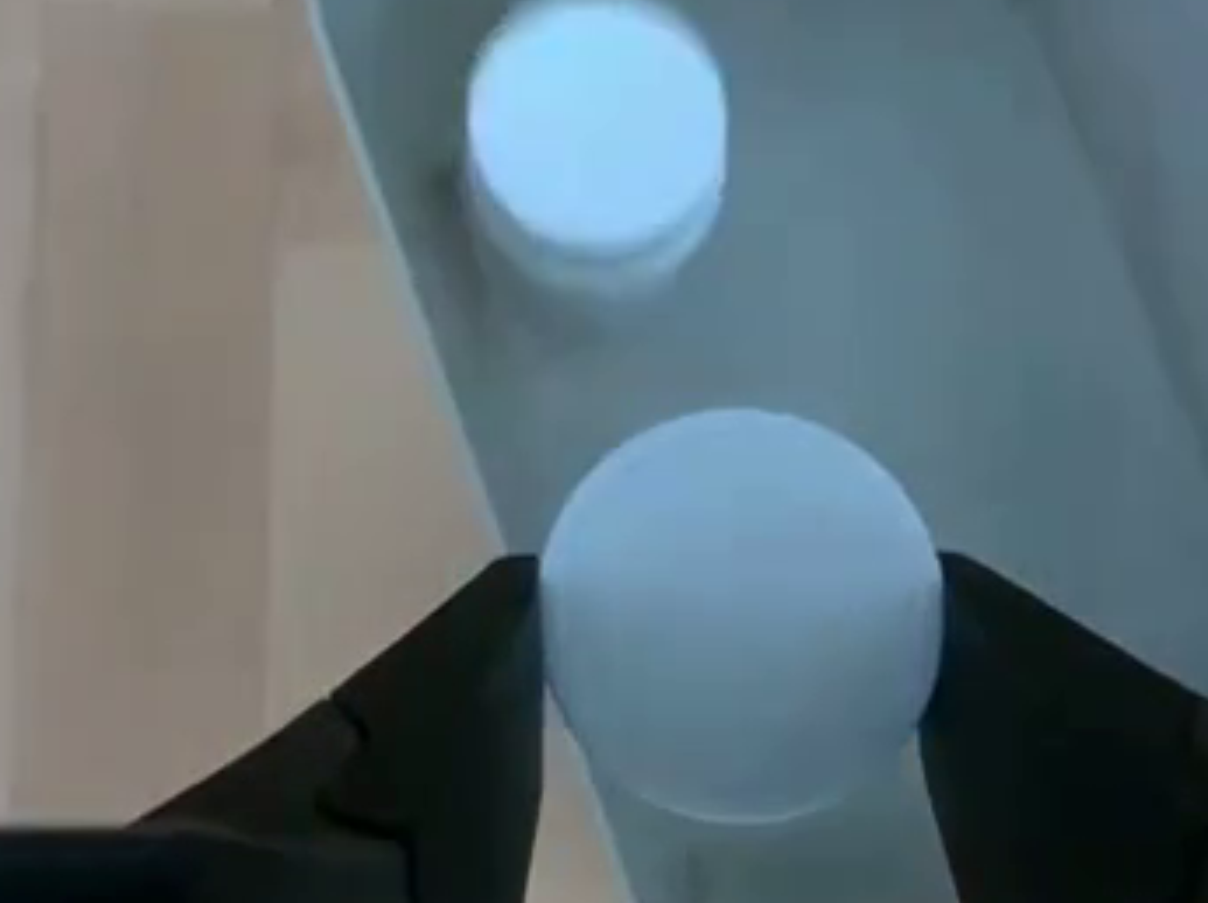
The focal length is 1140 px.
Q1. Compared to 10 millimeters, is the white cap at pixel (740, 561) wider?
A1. Yes.

